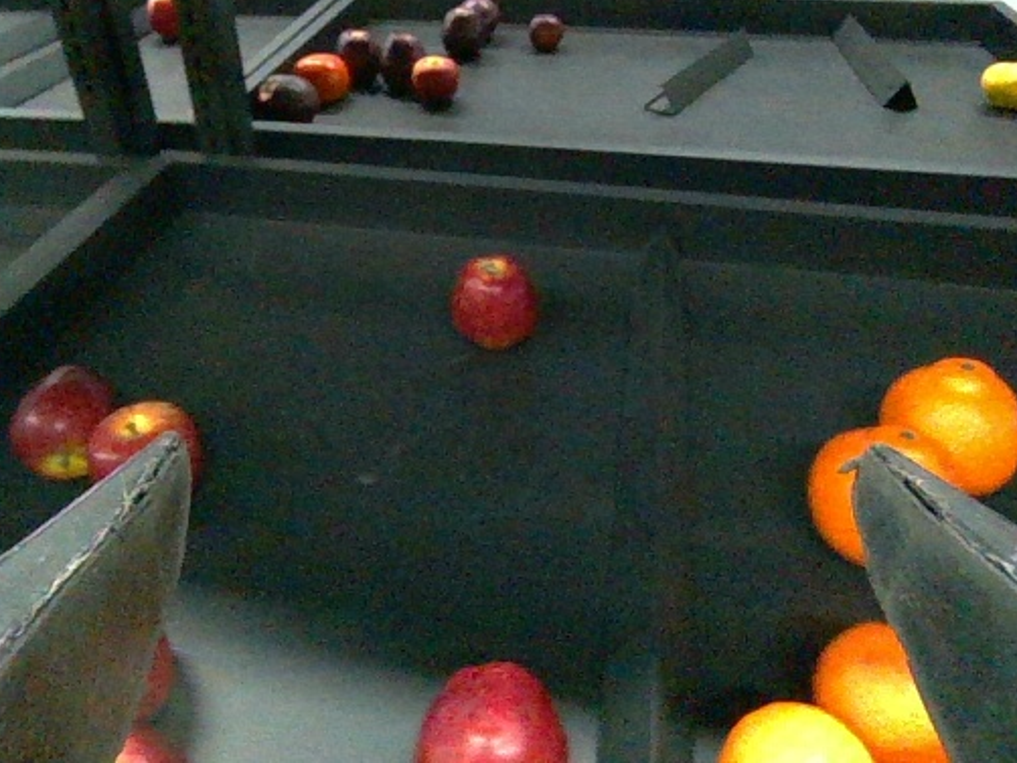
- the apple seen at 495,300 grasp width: 81 mm
